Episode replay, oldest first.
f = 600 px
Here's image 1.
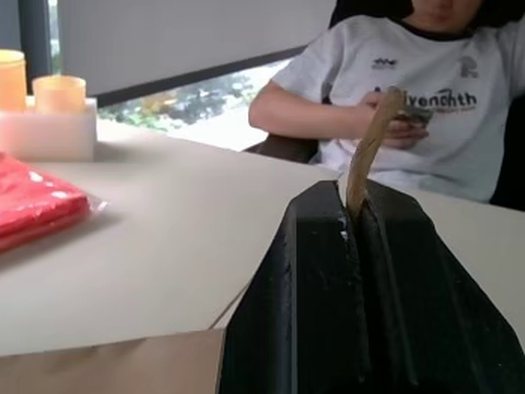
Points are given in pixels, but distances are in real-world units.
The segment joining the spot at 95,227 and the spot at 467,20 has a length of seventy-seven centimetres.
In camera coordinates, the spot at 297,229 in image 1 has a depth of seven centimetres.
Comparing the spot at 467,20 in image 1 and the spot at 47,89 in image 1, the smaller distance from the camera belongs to the spot at 47,89 in image 1.
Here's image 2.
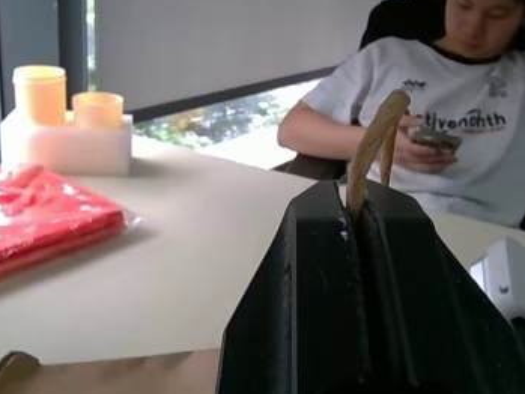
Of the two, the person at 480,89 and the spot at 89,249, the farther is the person at 480,89.
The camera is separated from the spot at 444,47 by one hundred six centimetres.
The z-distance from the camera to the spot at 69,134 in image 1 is sixty-nine centimetres.
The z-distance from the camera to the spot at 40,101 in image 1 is sixty-nine centimetres.
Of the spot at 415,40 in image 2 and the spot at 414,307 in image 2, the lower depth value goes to the spot at 414,307 in image 2.
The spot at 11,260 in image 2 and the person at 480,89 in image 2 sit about eighty-three centimetres from each other.
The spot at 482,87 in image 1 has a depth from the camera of one hundred three centimetres.
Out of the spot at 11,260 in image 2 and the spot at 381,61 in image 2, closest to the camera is the spot at 11,260 in image 2.
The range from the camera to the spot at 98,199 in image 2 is sixty centimetres.
